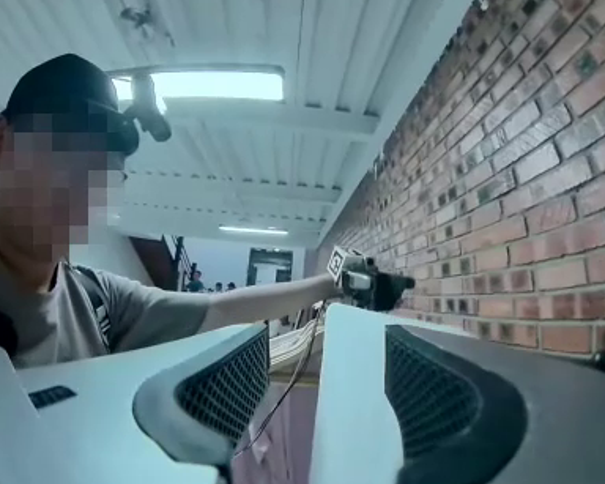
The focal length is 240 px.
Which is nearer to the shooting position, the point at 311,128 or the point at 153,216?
the point at 311,128

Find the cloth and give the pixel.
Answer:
[285,472]

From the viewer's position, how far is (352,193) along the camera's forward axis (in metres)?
2.106

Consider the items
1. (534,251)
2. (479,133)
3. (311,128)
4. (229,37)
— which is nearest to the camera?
(534,251)

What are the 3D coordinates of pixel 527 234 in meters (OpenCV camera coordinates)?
(0.487, -0.001, 0.397)

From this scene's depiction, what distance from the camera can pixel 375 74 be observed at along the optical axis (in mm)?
1250

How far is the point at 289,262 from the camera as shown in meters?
5.304

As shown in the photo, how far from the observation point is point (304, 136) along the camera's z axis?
1991mm

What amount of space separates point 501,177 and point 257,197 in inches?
120.58

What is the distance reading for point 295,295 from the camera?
55.0 centimetres

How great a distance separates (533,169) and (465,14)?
0.620 m

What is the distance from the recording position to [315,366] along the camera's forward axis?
2.126 feet

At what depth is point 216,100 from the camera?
5.083ft

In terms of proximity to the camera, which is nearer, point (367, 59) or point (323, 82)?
point (367, 59)

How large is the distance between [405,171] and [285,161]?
5.478ft

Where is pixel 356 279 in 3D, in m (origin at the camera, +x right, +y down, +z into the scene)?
(0.116, 0.083, 0.507)

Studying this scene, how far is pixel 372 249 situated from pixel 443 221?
751 mm

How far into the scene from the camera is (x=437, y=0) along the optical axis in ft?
2.311
